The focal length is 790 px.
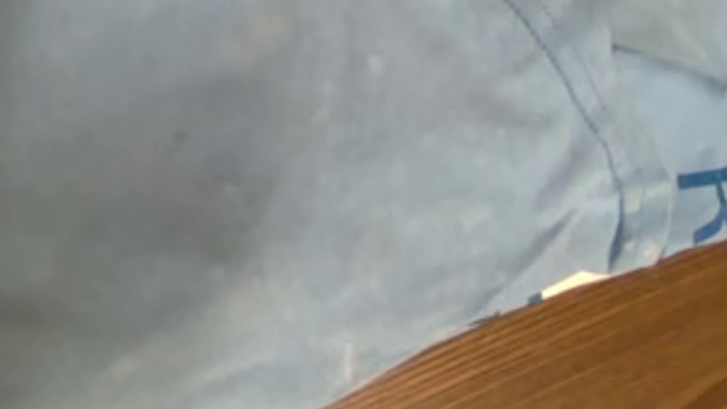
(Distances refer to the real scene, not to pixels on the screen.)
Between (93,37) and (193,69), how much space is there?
0.03 meters

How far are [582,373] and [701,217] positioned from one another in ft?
0.25

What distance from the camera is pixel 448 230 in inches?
11.11

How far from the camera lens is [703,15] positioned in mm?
284

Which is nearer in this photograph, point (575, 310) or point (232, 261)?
point (232, 261)

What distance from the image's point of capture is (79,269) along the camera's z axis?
23.5 centimetres

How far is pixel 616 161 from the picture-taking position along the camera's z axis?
0.980ft

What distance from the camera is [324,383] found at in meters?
0.28

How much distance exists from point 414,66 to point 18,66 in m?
0.12

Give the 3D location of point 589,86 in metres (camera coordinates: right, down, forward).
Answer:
(0.076, -0.041, 0.286)

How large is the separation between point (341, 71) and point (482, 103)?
52 millimetres

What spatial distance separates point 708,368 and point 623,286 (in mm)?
68

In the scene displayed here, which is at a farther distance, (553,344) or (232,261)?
(553,344)

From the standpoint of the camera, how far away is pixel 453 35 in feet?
0.86

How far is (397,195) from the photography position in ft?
0.89

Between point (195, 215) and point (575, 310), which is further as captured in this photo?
point (575, 310)

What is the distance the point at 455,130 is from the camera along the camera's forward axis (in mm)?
272

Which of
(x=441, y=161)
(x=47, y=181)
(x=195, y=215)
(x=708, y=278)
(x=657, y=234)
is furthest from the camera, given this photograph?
(x=708, y=278)

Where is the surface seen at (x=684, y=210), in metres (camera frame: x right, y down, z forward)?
(0.117, 0.002, 0.315)

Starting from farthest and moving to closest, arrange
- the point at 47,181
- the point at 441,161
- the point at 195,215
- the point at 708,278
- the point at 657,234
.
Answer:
1. the point at 708,278
2. the point at 657,234
3. the point at 441,161
4. the point at 195,215
5. the point at 47,181

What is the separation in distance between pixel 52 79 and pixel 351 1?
0.308ft

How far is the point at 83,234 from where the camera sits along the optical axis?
9.14 inches

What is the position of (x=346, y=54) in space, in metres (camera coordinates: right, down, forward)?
(-0.006, -0.047, 0.249)
